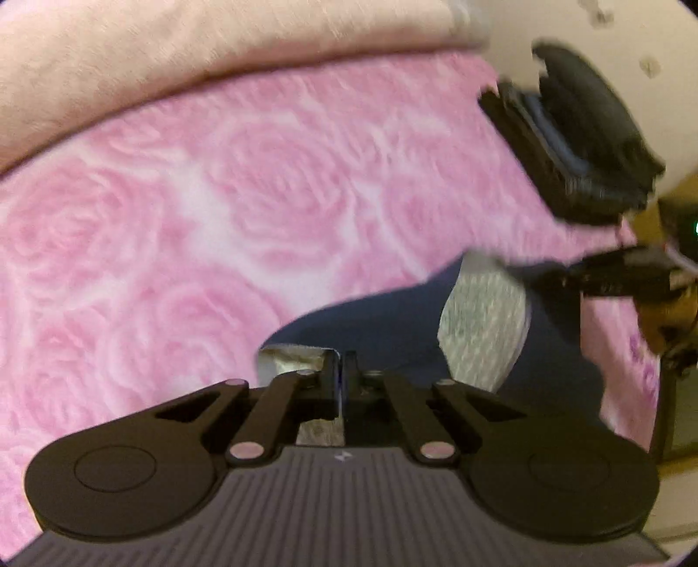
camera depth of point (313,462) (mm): 58
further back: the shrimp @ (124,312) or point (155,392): Shrimp not found.
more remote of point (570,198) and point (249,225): point (570,198)
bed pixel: (196,227)
